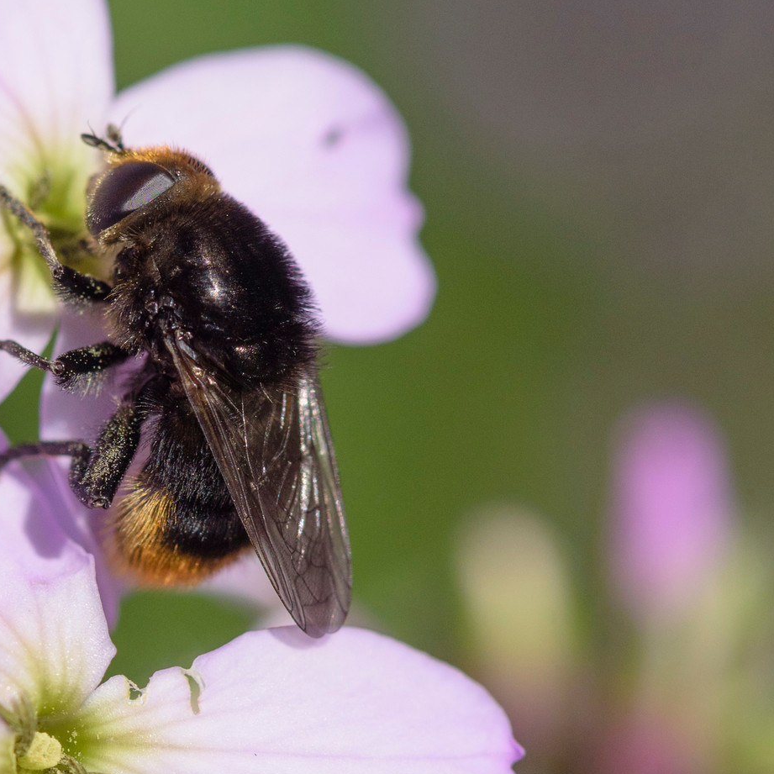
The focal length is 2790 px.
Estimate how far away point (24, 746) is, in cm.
6.9
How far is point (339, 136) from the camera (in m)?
0.08
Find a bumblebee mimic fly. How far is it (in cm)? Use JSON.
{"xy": [201, 387], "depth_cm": 7.4}
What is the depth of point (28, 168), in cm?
7.5
